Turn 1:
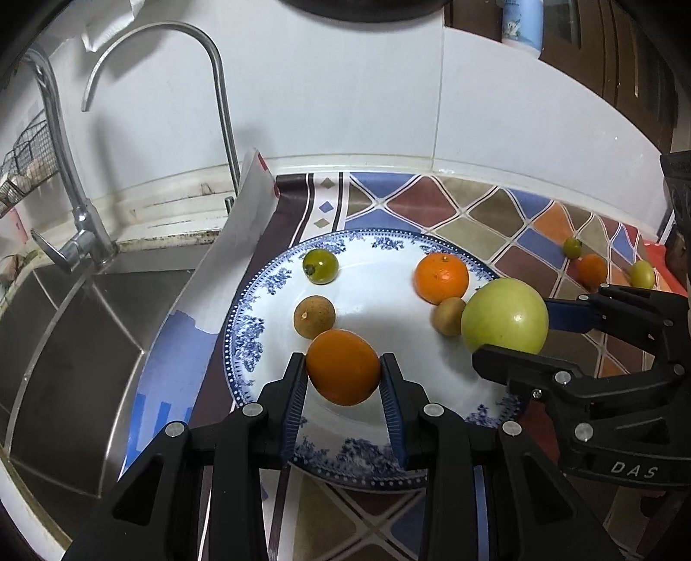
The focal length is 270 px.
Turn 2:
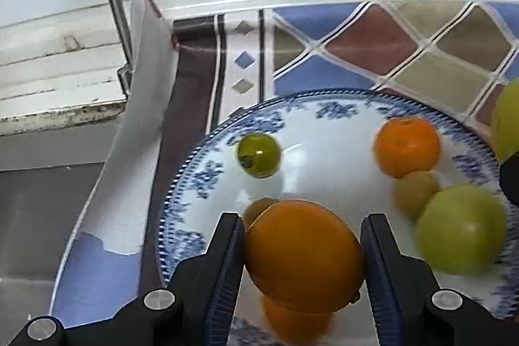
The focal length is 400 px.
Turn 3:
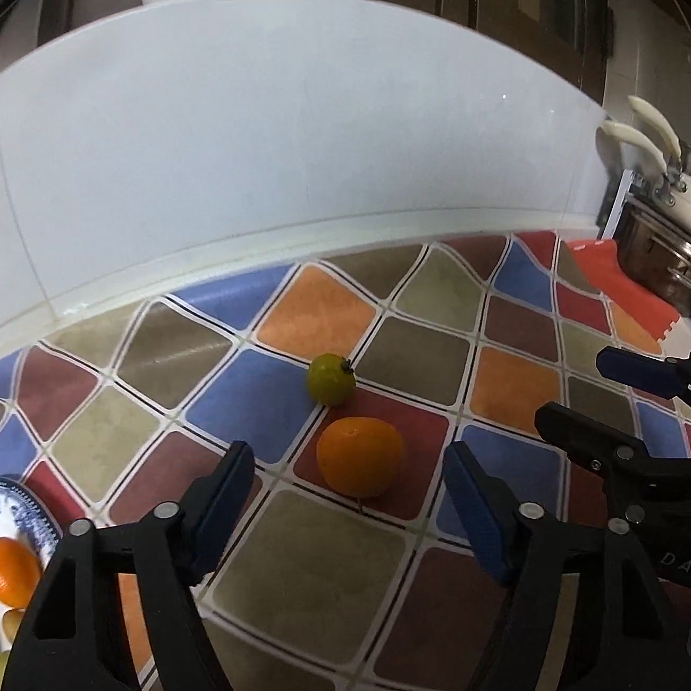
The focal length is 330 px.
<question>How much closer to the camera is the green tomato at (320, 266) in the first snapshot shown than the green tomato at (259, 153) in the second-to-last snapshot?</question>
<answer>4 centimeters</answer>
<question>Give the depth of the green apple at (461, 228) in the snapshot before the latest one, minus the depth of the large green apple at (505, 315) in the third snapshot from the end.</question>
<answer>7 centimeters</answer>
